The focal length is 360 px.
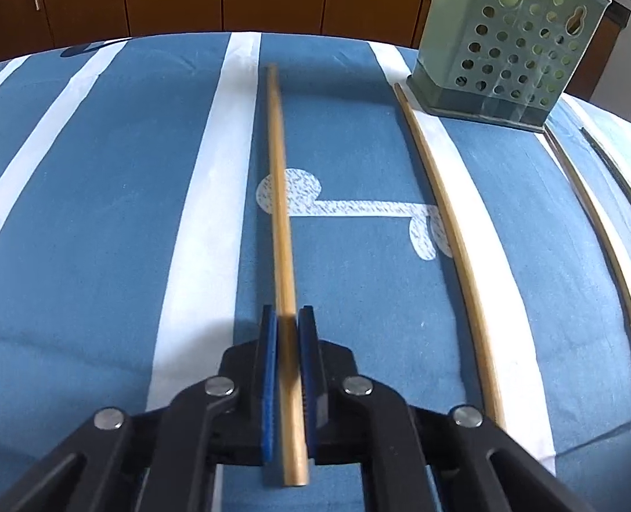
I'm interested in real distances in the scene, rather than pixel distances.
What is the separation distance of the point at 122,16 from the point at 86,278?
54.43 inches

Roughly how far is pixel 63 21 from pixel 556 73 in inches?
61.94

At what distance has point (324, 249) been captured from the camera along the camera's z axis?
154 millimetres

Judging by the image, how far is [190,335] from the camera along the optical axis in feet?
0.403

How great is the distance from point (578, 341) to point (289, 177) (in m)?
0.173

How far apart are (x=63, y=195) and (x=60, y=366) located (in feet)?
0.307

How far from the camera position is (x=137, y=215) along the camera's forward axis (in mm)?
150

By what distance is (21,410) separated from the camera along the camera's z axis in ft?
0.296

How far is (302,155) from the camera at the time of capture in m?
0.188

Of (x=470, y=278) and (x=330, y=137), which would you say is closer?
(x=470, y=278)

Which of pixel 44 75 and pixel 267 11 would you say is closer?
pixel 44 75

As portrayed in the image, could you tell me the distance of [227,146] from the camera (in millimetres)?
185

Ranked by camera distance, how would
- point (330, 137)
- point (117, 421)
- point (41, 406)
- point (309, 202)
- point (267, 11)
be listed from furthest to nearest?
point (267, 11) > point (330, 137) > point (309, 202) > point (41, 406) > point (117, 421)

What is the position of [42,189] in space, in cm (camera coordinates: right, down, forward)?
(-14.8, -3.4, 15.0)

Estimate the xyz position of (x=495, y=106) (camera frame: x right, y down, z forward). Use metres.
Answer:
(0.142, -0.112, 0.234)

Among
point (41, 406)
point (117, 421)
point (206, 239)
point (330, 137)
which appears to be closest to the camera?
point (117, 421)

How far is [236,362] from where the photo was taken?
0.306 feet

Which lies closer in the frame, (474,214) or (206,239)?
(206,239)

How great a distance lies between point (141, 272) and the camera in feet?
0.439

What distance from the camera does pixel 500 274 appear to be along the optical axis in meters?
0.158

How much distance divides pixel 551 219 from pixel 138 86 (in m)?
0.297

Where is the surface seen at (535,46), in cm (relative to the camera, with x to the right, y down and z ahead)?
(16.3, -14.5, 18.7)

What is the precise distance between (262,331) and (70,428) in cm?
8.0
